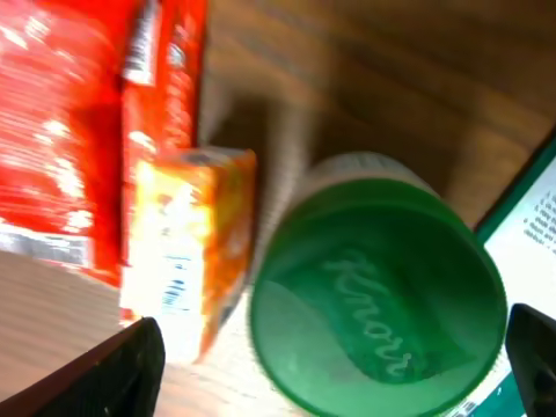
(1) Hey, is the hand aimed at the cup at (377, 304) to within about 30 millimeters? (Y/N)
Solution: Y
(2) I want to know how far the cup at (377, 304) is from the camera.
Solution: It's 92 millimeters away.
